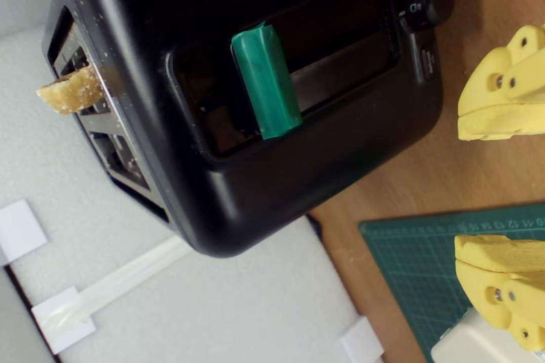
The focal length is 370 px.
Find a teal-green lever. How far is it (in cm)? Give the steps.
Location: (267, 80)
Edges: (245, 88), (288, 73)
Size in pixels = √((288 − 245)² + (88 − 73)²) = 46 px
Real size ≈ 2.6 cm
Distance = focal length × real size / size in pixels = 370 × 2.6 / 46 = 20.9 cm
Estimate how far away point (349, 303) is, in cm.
70.1
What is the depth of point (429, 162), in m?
0.423
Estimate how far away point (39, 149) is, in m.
0.570
